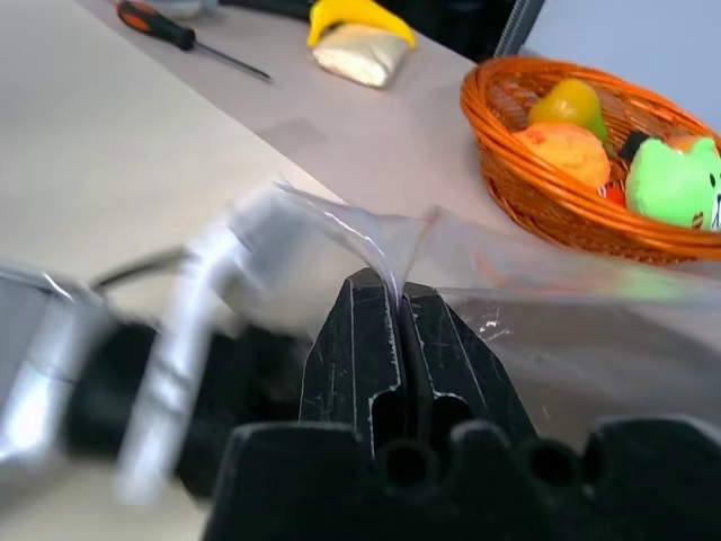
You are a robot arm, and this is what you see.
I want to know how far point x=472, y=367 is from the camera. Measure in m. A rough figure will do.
~0.07m.
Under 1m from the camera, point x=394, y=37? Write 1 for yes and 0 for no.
1
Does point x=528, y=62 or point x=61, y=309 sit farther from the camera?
Point x=528, y=62.
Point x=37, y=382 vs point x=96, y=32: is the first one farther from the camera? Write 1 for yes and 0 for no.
0
